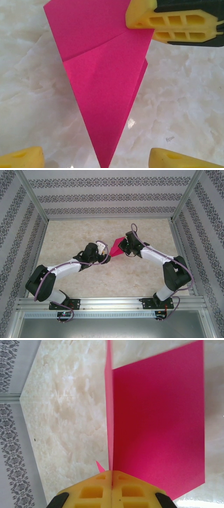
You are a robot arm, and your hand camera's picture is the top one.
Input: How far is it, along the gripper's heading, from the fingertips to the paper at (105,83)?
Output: About 50 mm.
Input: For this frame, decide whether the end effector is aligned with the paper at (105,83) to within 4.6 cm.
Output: yes
